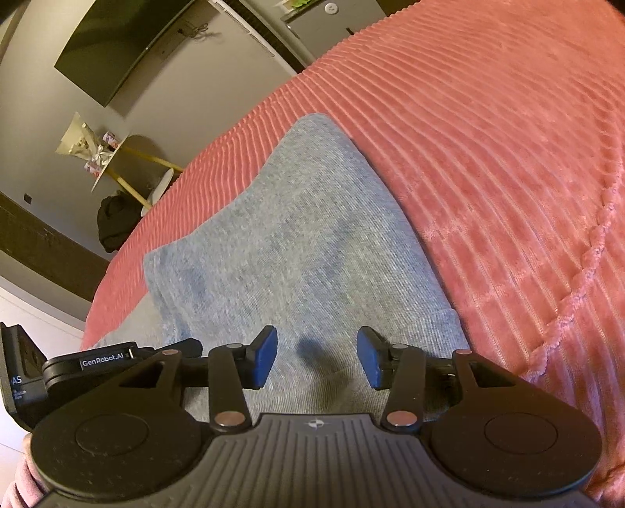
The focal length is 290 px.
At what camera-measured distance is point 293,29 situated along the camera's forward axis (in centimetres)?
95.6

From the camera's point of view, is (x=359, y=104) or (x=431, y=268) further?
(x=359, y=104)

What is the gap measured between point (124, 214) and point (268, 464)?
2.136 meters

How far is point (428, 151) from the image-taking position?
0.200m

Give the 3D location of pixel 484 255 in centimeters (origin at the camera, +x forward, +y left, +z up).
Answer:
(14.2, -9.2, 0.6)

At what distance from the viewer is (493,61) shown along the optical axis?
0.646ft

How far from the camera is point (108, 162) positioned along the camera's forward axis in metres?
1.293

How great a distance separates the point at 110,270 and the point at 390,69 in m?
0.853

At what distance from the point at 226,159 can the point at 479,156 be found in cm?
39.0

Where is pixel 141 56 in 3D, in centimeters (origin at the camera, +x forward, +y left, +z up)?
(111.1, 101.4, 120.6)

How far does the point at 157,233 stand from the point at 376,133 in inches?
18.15

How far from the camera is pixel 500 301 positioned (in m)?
0.124

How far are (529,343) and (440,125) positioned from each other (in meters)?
0.181

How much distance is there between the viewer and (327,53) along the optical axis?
431 mm

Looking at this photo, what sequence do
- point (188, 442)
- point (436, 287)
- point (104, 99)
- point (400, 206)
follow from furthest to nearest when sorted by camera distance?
1. point (104, 99)
2. point (400, 206)
3. point (436, 287)
4. point (188, 442)

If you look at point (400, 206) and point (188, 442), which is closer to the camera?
point (188, 442)

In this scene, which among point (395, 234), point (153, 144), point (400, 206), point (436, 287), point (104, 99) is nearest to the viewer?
point (436, 287)

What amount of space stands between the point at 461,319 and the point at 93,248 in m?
2.956

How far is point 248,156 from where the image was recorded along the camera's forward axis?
39.1cm

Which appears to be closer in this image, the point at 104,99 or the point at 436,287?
the point at 436,287

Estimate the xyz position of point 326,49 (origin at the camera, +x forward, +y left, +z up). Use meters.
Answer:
(1.049, -0.038, 0.978)

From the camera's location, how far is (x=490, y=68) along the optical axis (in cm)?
19.7

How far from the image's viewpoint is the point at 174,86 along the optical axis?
4.596ft
